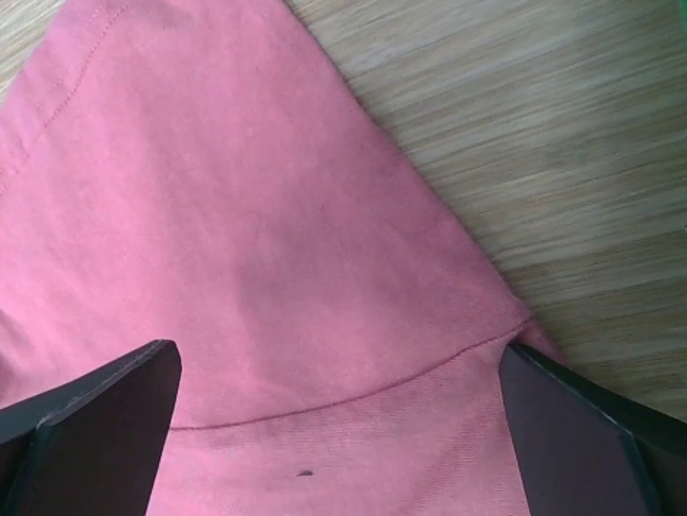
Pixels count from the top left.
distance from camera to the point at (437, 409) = 16.2 cm
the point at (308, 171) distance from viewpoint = 17.0 cm
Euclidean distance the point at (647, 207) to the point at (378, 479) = 10.9 cm
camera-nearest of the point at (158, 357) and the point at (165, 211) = the point at (158, 357)
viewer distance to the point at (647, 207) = 13.5 cm
